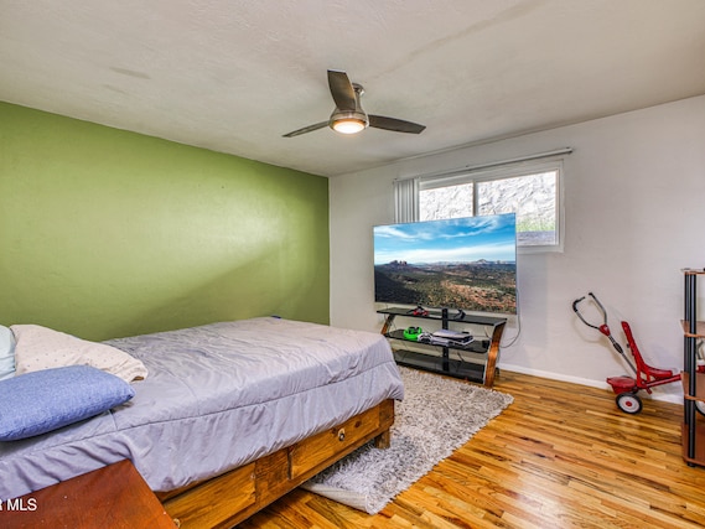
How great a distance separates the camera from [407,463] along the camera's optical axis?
2.16m

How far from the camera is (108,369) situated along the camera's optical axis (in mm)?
1571

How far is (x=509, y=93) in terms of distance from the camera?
8.99ft

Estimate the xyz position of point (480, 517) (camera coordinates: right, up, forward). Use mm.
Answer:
(605, -1200, 1738)

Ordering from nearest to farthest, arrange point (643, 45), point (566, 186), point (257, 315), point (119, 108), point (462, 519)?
point (462, 519) < point (643, 45) < point (119, 108) < point (566, 186) < point (257, 315)

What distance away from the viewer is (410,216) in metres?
4.48

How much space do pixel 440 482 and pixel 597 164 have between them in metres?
3.02

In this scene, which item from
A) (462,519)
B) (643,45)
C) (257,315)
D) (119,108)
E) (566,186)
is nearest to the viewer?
(462,519)

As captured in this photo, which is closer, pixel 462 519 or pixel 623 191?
pixel 462 519

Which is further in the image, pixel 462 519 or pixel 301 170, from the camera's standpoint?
pixel 301 170

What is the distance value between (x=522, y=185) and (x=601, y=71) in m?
1.41

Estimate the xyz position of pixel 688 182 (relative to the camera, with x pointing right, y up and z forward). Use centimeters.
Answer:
(267, 65, 294)

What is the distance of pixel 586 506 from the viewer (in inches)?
71.7

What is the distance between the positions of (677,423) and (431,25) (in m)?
3.16

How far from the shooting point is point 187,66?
2.27 meters

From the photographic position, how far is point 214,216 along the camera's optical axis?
13.0ft

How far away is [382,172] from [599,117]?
93.4 inches

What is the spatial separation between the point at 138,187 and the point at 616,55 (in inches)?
151

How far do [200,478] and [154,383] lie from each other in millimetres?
454

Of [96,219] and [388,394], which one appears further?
[96,219]

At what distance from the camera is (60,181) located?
2.93 metres

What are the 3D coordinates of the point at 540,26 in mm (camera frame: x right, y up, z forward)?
(998, 1262, 1949)

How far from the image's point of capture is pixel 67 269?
2.98 metres
